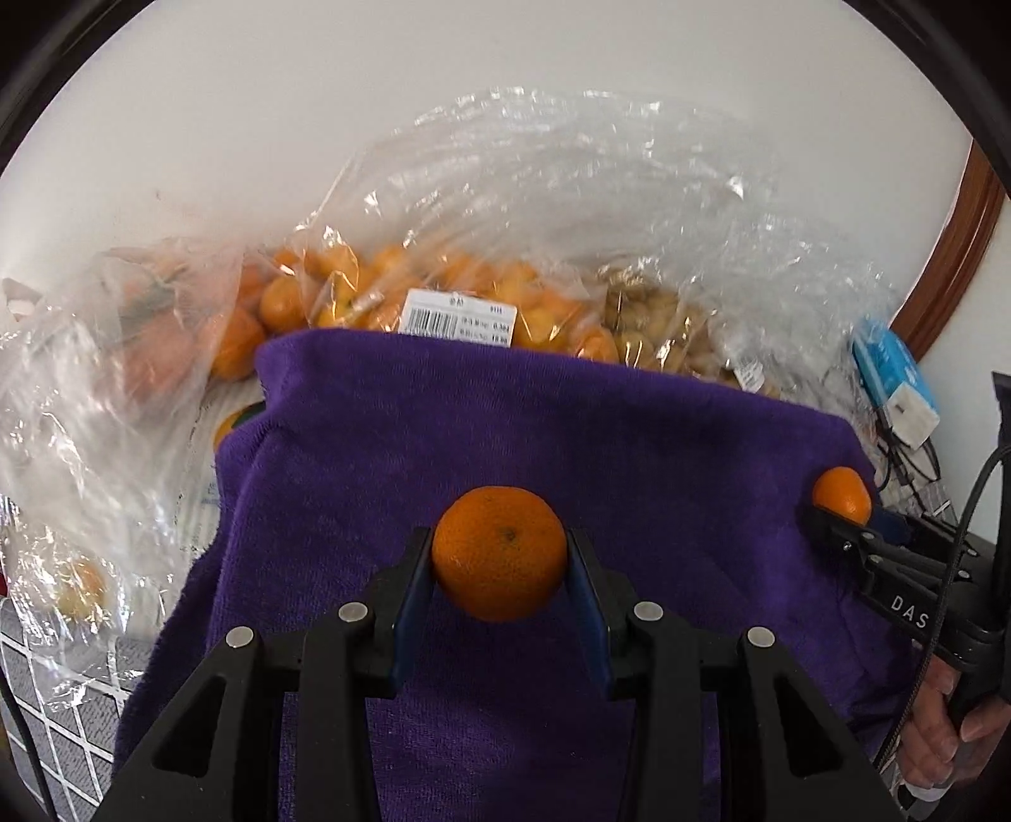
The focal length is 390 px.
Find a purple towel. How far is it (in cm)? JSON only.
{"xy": [686, 480], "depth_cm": 17.4}
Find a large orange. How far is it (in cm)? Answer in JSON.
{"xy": [500, 558], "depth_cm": 9.7}
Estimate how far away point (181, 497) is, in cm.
12.8
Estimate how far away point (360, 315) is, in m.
0.177
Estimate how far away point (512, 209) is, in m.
0.189
